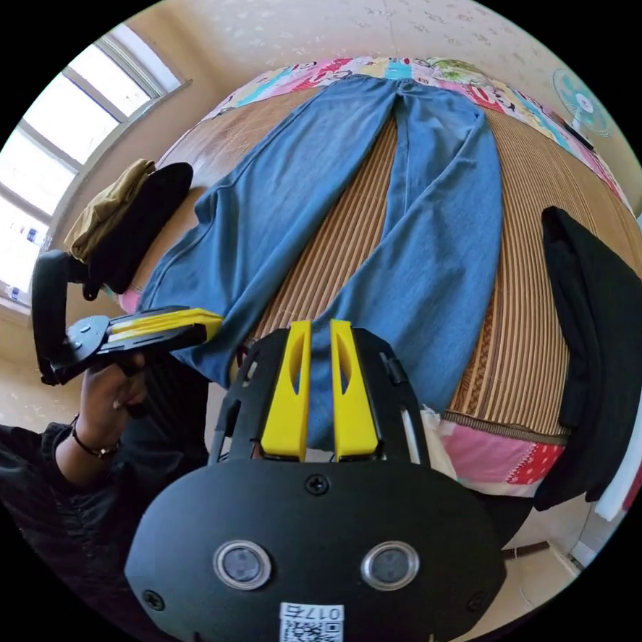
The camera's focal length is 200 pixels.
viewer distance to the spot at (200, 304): 9 in
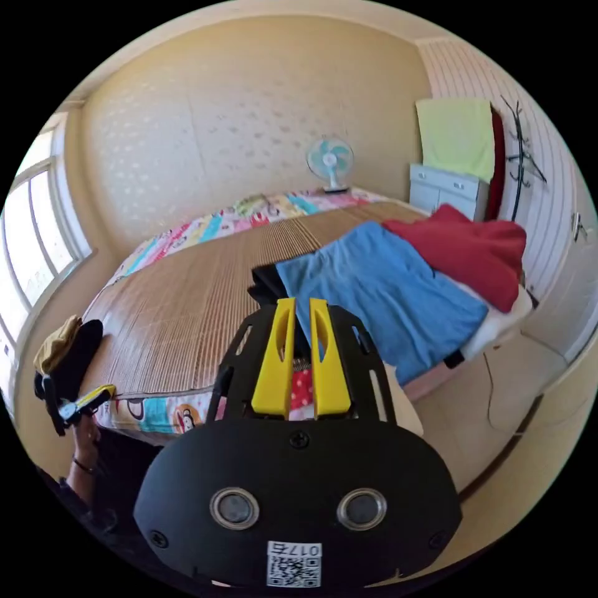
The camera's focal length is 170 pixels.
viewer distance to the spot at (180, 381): 10 in
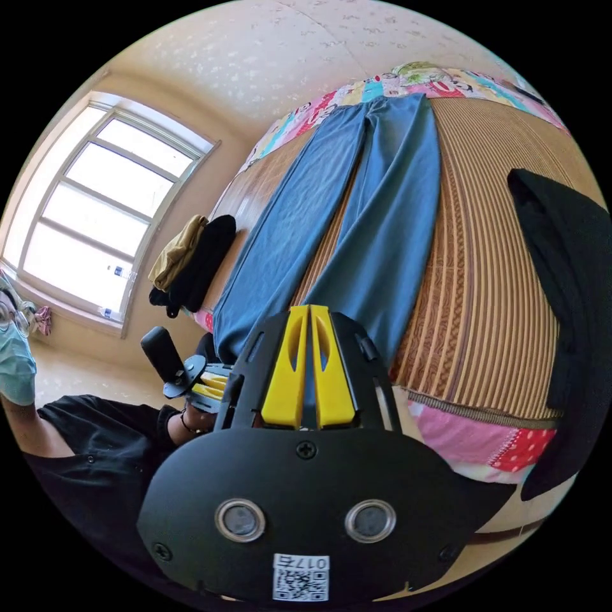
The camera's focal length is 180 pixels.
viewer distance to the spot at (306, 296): 10 in
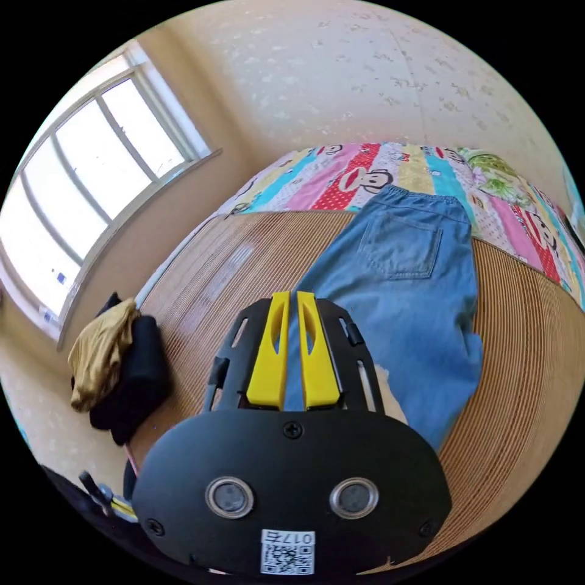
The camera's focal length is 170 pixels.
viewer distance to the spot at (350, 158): 22 in
